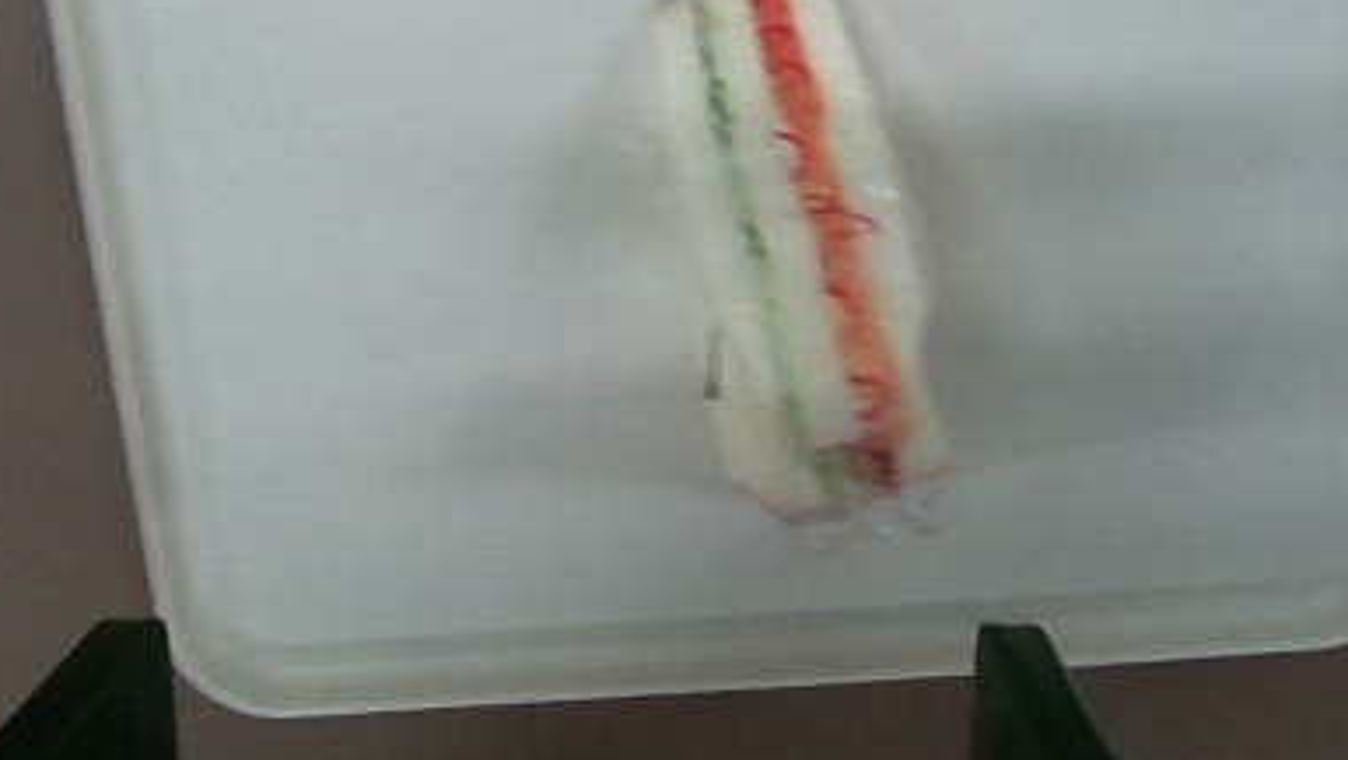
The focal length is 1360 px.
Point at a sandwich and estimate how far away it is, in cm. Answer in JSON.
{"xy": [796, 243], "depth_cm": 32.1}
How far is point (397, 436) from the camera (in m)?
0.401
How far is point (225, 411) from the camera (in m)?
0.399
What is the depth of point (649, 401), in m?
0.398
